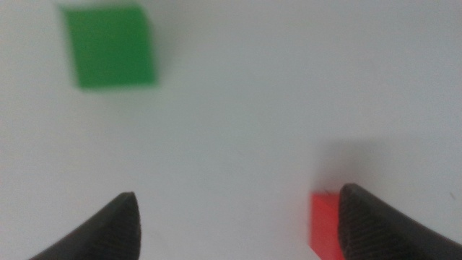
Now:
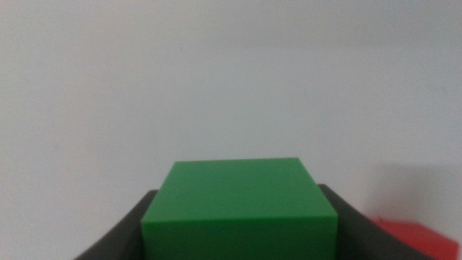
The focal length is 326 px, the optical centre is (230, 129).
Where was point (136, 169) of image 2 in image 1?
[93, 169]
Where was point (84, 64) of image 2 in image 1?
[26, 67]
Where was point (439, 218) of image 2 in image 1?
[369, 186]
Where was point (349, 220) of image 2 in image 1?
on the gripper
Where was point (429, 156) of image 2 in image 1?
[360, 134]
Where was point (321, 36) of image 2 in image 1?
[263, 30]
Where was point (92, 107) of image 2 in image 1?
[39, 111]
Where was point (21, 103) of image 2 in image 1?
out of view
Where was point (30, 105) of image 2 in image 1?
out of view
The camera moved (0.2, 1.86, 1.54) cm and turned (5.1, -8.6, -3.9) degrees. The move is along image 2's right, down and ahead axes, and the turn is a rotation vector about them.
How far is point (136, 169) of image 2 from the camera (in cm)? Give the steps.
Same point in image 1: (93, 169)
Lens distortion: small
Without the rotation = (93, 169) rotated by (-5.1, 8.6, 3.9) degrees = (143, 189)
Disparity in y = 189 - 169 = 20 px
Pixels from centre = 189 - 129 = 60 px
Depth = (focal length * move down - pixels from centre * move ahead) / disparity = (326 * 1.86 - 60 * 1.54) / 20 = (606.36 - 92.4) / 20 = 513.96 / 20 = 25.7 cm
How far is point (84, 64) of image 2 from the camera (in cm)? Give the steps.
Same point in image 1: (26, 67)
Lens distortion: small
Without the rotation = (26, 67) rotated by (-5.1, 8.6, 3.9) degrees = (94, 89)
Disparity in y = 89 - 64 = 25 px
Pixels from centre = 89 - 129 = -40 px
Depth = (focal length * move down - pixels from centre * move ahead) / disparity = (326 * 1.86 - (-40) * 1.54) / 25 = (606.36 - (-61.6)) / 25 = 667.96 / 25 = 26.7 cm
